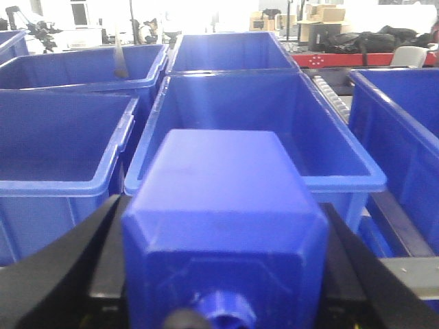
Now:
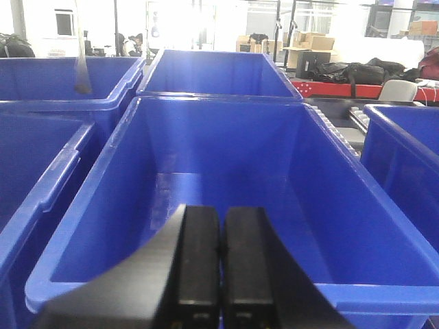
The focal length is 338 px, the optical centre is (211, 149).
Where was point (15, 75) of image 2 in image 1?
[66, 66]
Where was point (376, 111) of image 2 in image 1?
[358, 74]
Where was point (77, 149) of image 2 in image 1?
[132, 114]
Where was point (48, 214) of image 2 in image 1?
[123, 153]
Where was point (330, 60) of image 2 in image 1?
[342, 31]
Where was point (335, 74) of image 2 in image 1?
[346, 45]
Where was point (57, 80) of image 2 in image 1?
[100, 67]
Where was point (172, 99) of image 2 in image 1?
[194, 76]
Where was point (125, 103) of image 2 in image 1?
[159, 81]
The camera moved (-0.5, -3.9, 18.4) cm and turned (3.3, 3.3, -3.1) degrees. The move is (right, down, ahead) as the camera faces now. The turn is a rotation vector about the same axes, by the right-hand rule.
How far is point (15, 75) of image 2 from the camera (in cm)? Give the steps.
Same point in image 1: (66, 66)
Lens distortion: small
Corrected for the turn = (66, 66) rotated by (-3.3, -3.3, 3.1) degrees = (49, 76)
Disparity in x = 49 - 15 = 34 px
Pixels from centre = 49 - 211 = -162 px
Depth = (focal length * move right - pixels from centre * move ahead) / disparity = (338 * (-0.5) - (-162) * 18.4) / 34 = (-169 - (-2980.8)) / 34 = 2811.8 / 34 = 82.7 cm
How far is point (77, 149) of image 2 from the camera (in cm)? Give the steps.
Same point in image 1: (132, 114)
Lens distortion: small
Corrected for the turn = (132, 114) rotated by (-3.3, -3.3, 3.1) degrees = (113, 128)
Disparity in x = 113 - 77 = 36 px
Pixels from centre = 113 - 211 = -98 px
Depth = (focal length * move right - pixels from centre * move ahead) / disparity = (338 * (-0.5) - (-98) * 18.4) / 36 = (-169 - (-1803.2)) / 36 = 1634.2 / 36 = 45.4 cm
